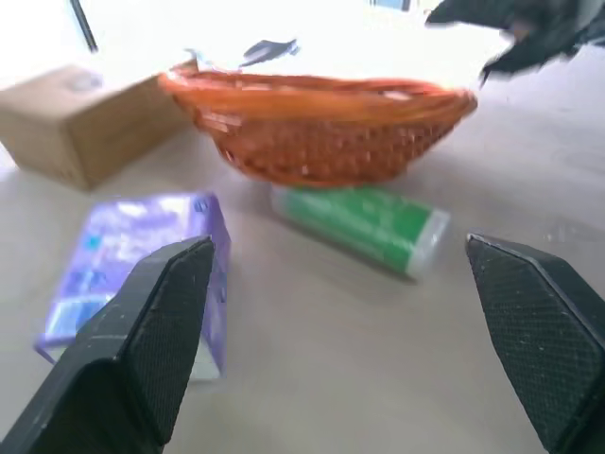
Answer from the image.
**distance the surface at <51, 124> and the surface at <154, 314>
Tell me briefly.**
Around 37.3 centimeters, point to point.

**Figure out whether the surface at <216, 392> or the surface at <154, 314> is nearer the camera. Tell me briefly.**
The surface at <154, 314>, it seems.

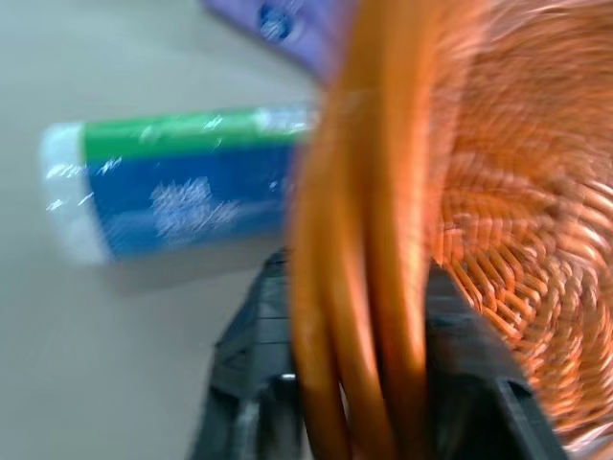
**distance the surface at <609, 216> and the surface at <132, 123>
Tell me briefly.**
Around 20.4 centimeters, point to point.

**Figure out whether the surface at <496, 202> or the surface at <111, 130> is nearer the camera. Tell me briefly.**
The surface at <111, 130>, it seems.

